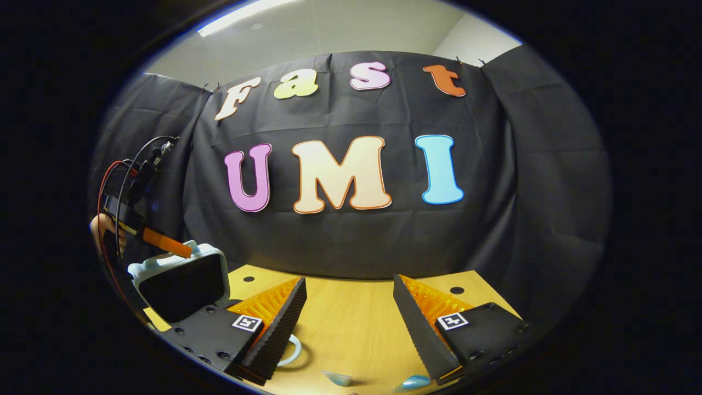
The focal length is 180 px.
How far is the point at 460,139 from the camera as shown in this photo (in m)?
0.589

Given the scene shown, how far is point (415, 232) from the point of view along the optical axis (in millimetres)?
630

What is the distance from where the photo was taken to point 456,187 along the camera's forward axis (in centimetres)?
60.0

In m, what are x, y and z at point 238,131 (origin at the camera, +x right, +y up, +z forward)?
(-0.547, 0.395, 0.659)

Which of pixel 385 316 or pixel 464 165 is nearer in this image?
pixel 385 316

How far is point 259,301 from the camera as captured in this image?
0.093 m

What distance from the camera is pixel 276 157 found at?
651mm

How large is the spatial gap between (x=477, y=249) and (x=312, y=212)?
75.2cm

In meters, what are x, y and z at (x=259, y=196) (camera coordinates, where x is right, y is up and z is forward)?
(-0.373, 0.031, 0.651)

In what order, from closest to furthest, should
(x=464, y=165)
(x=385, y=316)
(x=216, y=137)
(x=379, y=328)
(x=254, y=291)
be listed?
(x=379, y=328) < (x=385, y=316) < (x=254, y=291) < (x=464, y=165) < (x=216, y=137)

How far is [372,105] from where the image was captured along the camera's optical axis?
24.83 inches

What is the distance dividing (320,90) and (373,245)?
0.807 metres

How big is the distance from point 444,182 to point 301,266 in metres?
0.704

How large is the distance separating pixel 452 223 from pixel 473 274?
0.303m

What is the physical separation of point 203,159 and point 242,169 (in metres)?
0.343

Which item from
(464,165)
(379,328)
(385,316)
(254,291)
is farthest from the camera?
(464,165)

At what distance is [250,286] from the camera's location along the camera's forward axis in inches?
21.55

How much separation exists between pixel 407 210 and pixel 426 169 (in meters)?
0.196

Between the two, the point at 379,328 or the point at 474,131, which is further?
the point at 474,131

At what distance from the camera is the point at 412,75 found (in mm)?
598

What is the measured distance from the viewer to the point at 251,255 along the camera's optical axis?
0.702m

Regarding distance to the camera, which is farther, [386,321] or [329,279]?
[329,279]

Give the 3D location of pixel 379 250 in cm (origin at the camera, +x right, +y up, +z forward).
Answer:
(11.5, -21.3, 65.1)
